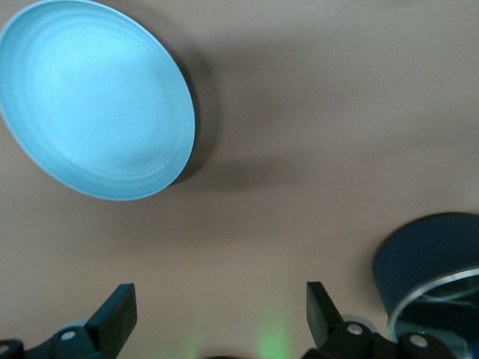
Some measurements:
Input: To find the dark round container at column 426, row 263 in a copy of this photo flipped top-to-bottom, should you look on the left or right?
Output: Right.
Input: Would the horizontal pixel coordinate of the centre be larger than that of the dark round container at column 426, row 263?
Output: No.
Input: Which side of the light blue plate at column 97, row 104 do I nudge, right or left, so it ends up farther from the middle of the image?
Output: Right.
